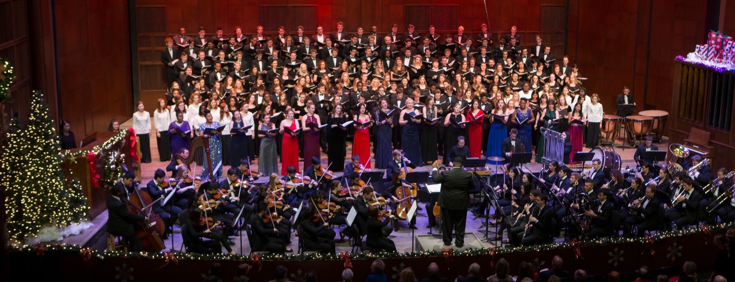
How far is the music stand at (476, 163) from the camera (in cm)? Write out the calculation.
Opposite edges: (463, 162), (486, 162)
True size ≈ 33.7 cm
Apparent size = 486 − 463 = 23 px
Focal length ≈ 830 px
Distance from the camera = focal length × true size / apparent size = 830 × 33.7 / 23 = 1216.1 cm
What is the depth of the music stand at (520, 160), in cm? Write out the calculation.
Opposite edges: (509, 160), (531, 159)
True size ≈ 34.1 cm
Apparent size = √((531 − 509)² + (160 − 159)²) = 22 px
Distance from the camera = focal length × true size / apparent size = 830 × 34.1 / 22 = 1286.5 cm
